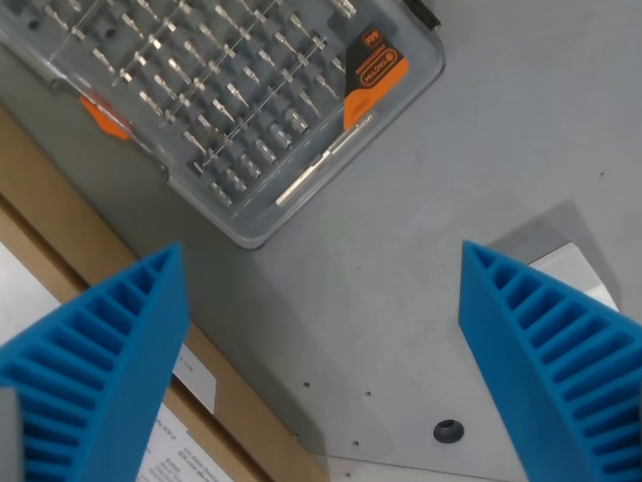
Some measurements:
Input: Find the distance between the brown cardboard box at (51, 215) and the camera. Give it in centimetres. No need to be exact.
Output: 31 centimetres
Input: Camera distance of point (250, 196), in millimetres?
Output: 328 millimetres
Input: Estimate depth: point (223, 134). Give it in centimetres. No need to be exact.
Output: 32 centimetres
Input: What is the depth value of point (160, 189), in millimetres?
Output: 348 millimetres
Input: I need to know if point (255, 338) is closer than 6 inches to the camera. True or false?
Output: false
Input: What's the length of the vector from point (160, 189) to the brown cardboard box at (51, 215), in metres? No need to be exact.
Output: 0.05 metres
